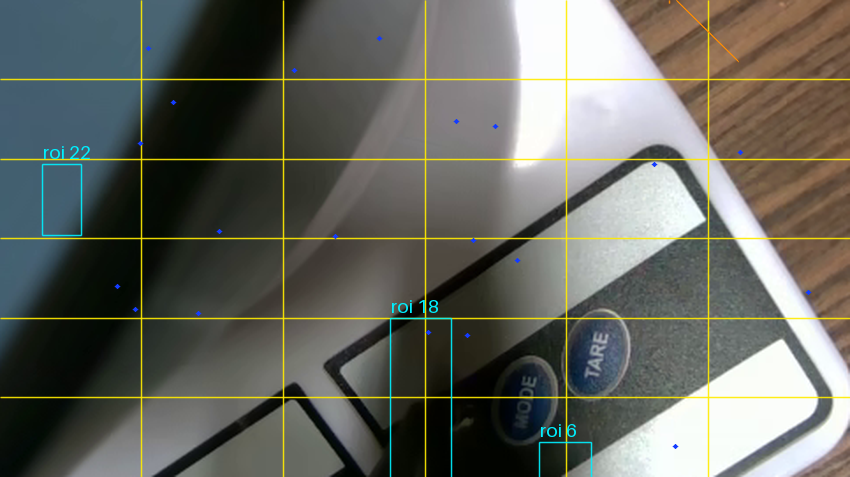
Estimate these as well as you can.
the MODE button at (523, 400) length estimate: 1.5 cm
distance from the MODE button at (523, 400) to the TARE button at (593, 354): 1.4 cm
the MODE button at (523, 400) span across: 1.0 cm
